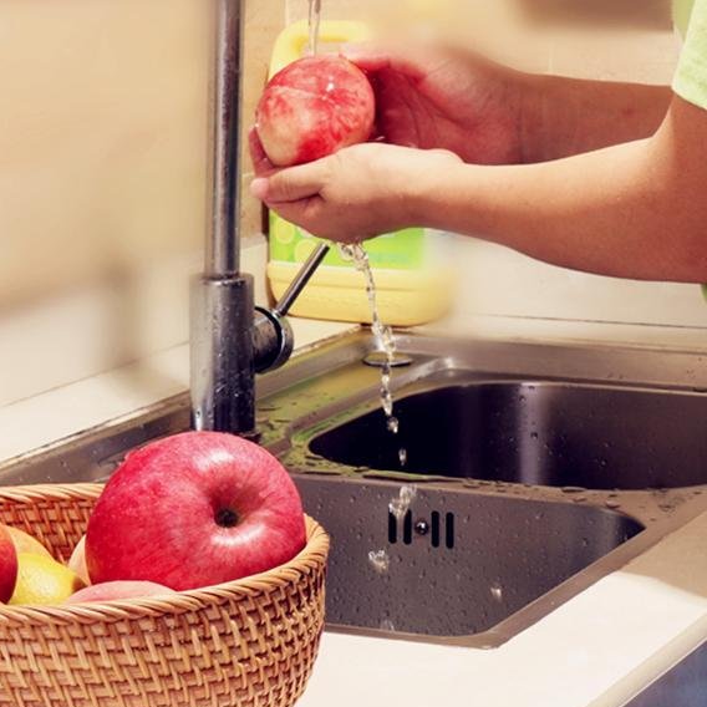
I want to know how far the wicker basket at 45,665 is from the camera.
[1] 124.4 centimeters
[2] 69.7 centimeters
[1]
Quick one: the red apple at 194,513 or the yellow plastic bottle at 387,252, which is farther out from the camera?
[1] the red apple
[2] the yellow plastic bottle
[2]
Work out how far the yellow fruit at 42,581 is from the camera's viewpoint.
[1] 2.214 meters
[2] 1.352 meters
[2]
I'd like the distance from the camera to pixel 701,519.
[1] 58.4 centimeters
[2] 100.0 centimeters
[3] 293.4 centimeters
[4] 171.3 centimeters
[4]
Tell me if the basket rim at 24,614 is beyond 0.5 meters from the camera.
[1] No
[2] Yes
[2]
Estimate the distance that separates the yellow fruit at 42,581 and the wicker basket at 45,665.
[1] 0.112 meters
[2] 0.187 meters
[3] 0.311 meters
[1]
